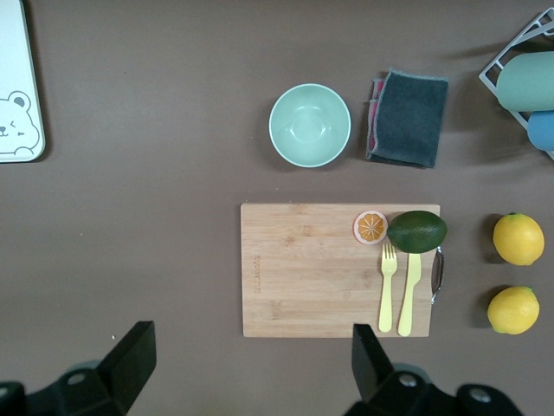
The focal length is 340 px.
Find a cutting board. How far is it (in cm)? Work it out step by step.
Pixel: (312, 281)
Opposite edges: (340, 204), (340, 337)
Apparent size = 337 − 204 = 133 px
Actual size ≈ 23.9 cm
Depth = focal length × actual size ÷ apparent size = 340 × 23.9 ÷ 133 = 61.1 cm
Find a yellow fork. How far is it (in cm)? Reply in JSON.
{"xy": [389, 266], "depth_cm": 56.1}
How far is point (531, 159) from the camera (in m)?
0.552
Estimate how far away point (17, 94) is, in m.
0.538
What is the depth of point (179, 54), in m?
0.531
